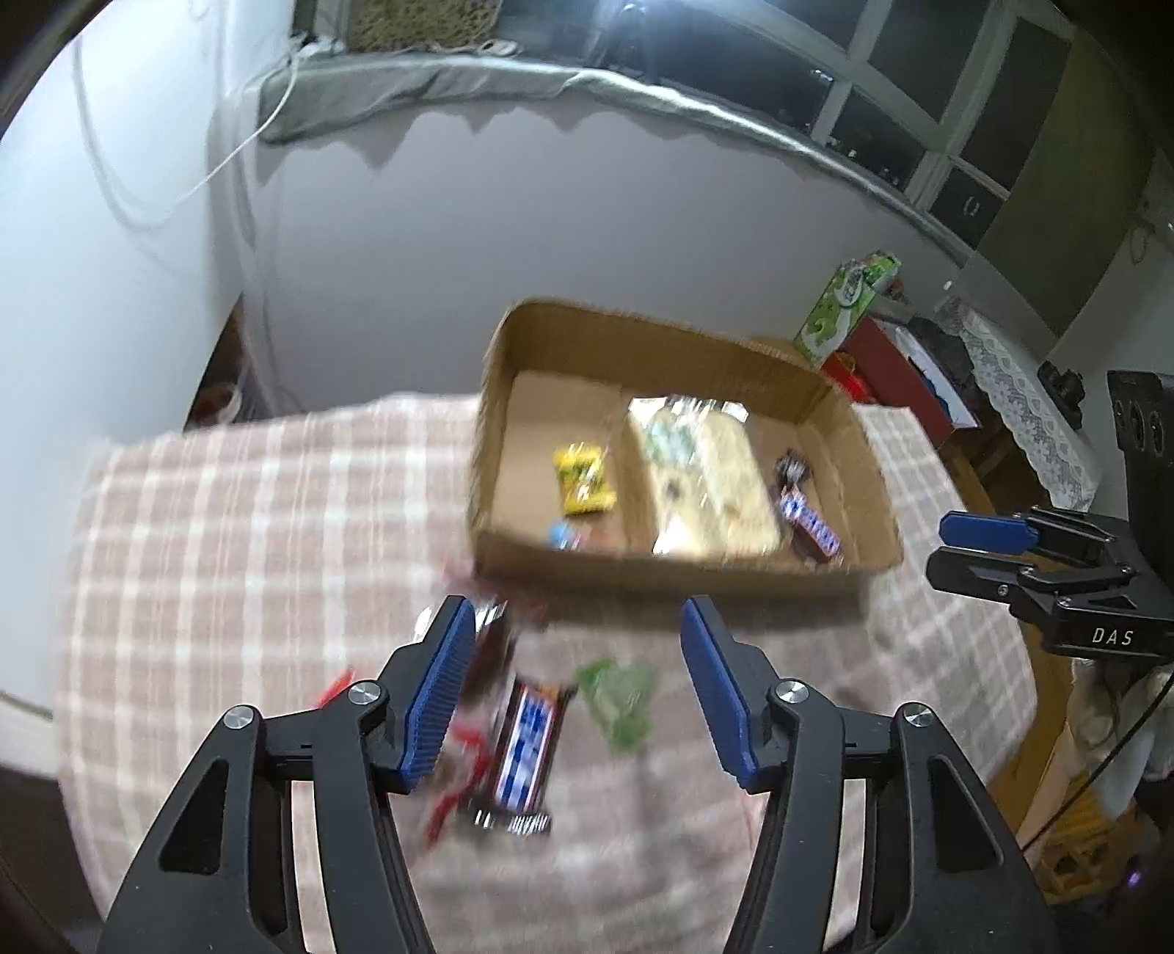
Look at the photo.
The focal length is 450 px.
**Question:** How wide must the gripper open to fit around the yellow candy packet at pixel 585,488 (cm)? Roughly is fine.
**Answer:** 3

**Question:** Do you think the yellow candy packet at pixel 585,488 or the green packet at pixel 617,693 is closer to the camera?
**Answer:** green packet

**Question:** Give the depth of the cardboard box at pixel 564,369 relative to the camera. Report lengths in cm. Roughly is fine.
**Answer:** 31

